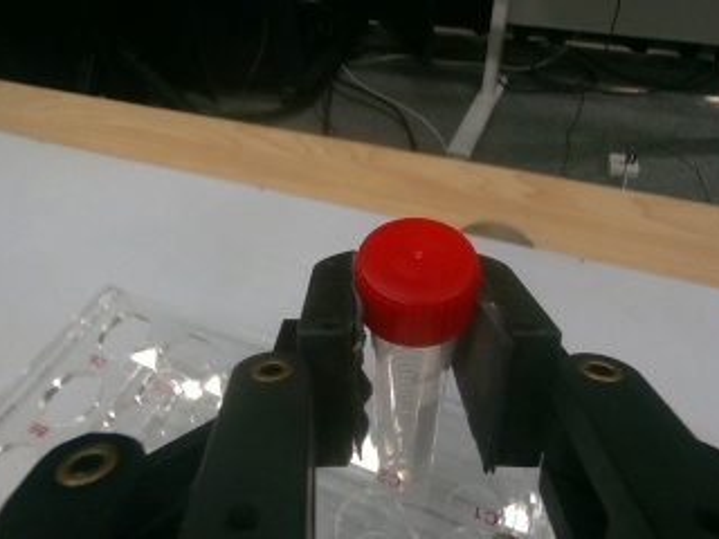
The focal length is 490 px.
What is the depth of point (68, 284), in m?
0.27
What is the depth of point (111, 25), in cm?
130.3
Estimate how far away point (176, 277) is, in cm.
27.2
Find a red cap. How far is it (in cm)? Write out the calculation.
Position in the image: (416, 270)
Edge pixels: (417, 218), (417, 344)
Size in the image = 344 - 218 = 126 px
Real size ≈ 1.8 cm
Distance = focal length * real size / size in the image = 490 * 1.8 / 126 = 7.0 cm
